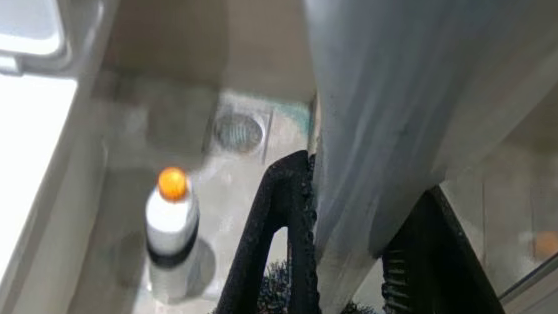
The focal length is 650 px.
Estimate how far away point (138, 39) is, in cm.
100.3
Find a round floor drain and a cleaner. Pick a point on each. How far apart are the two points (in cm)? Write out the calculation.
Round floor drain: pixel (238, 130), depth ≈ 106.6 cm
Cleaner: pixel (172, 215), depth ≈ 71.5 cm
Gap in the image plane ≈ 14.4 cm
Depth gap = 106.6 − 71.5 = 35.1 cm
Distance = √(gap in the image plane² + depth gap²) = √(14.4² + 35.1²) = 37.9 cm
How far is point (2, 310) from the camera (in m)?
0.500
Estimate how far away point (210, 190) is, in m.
1.008
